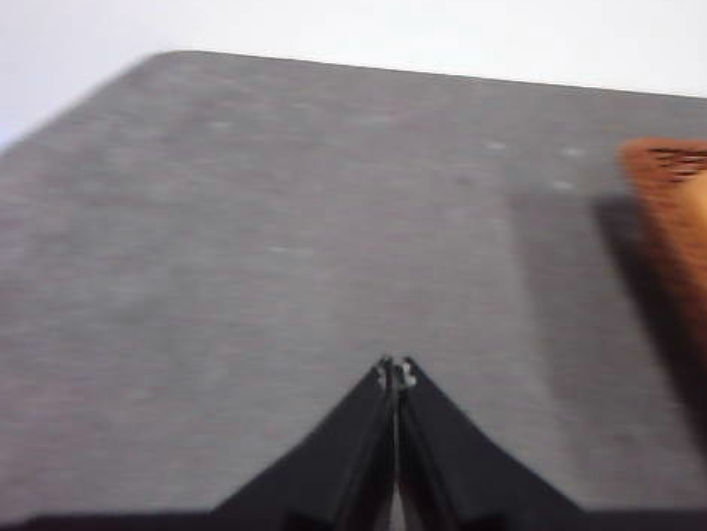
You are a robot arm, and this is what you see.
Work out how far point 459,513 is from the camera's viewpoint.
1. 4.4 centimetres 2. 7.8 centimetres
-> 2
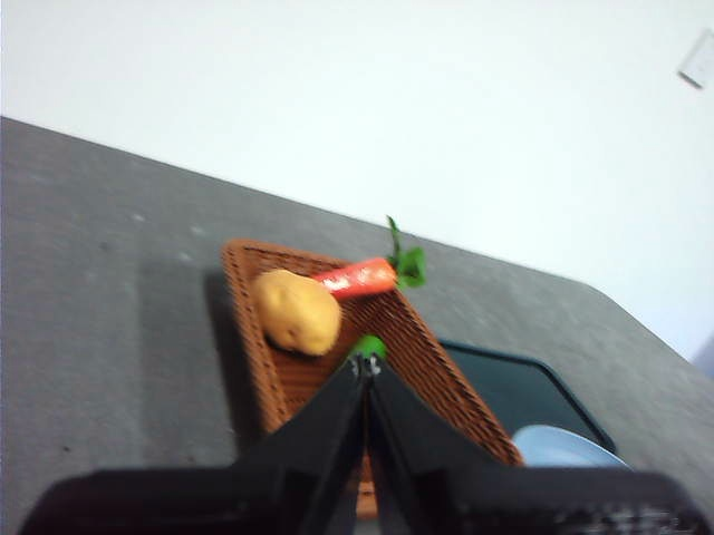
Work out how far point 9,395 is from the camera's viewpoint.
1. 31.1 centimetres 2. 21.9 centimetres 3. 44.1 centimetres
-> 1
